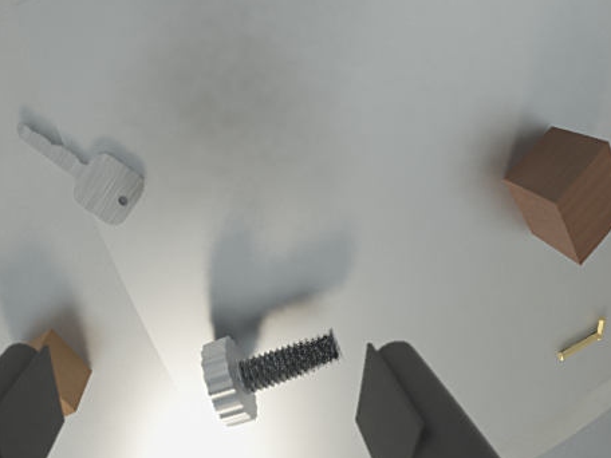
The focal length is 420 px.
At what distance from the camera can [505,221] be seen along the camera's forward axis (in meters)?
0.189

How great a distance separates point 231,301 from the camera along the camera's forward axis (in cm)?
17.7

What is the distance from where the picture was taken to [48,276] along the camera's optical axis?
159 mm

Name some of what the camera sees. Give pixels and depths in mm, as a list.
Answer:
- hex key [584,340]: 232 mm
- cube [568,192]: 146 mm
- bolt [257,372]: 163 mm

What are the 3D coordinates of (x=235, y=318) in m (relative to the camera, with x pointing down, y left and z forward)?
(0.039, 0.030, 0.180)

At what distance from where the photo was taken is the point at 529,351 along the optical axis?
0.742 feet

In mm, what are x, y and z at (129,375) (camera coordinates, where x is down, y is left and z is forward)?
(72, 82, 184)

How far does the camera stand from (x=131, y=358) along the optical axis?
0.592ft

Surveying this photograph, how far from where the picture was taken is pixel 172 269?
16.7cm

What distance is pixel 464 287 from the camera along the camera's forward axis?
0.197 meters

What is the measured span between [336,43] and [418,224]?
3.23 inches

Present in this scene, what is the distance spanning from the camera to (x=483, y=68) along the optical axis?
6.34 inches
